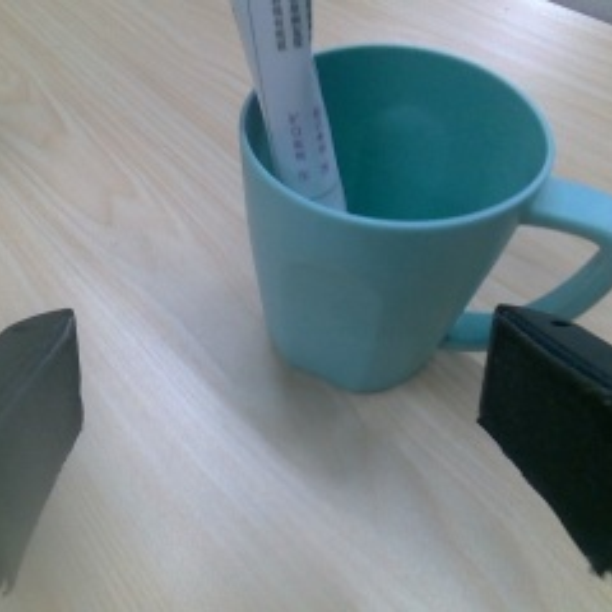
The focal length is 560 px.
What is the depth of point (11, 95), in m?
0.361
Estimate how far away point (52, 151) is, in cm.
32.3
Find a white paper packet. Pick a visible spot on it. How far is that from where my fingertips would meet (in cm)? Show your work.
Where the fingertips would meet: at (277, 337), depth ≈ 11.2 cm
White paper packet: at (289, 98), depth ≈ 14.3 cm
Forward = object depth − fingertip depth = 14.3 − 11.2 = 3.1 cm
Right of the fingertips ≈ 0.6 cm
Down from the fingertips ≈ -6.0 cm
Total distance = √(forward² + right² + down²) = √(3.1² + 0.6² + (-6.0)²) = 6.8 cm
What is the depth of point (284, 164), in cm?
15.6
